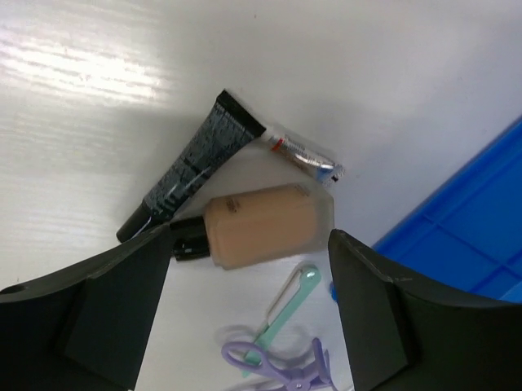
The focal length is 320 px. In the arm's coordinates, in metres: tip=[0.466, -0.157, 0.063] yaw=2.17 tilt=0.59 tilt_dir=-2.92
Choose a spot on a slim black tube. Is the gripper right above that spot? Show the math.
Slim black tube: pixel (192, 167)
Where the gripper would land: (242, 221)
Offset right in the picture ≈ -0.024 m
Offset up in the picture ≈ 0.026 m
Picture right, in the arm's axes = (cos(yaw), sin(yaw)) = (cos(2.17), sin(2.17)) = (-0.564, 0.826)
Picture up, in the arm's axes = (-sin(yaw), cos(yaw)) = (-0.826, -0.564)
Move = offset right * picture right + offset up * picture up = -0.024 * (-0.564, 0.826) + 0.026 * (-0.826, -0.564) = (-0.008, -0.034) m
Target = tip + move = (0.466, -0.157) + (-0.008, -0.034) = (0.458, -0.191) m
Distance to move = sqrt((-0.008)^2 + (-0.034)^2) = 0.035 m
Lined up (within 0.02 m)? 0.035 >= 0.02, so no
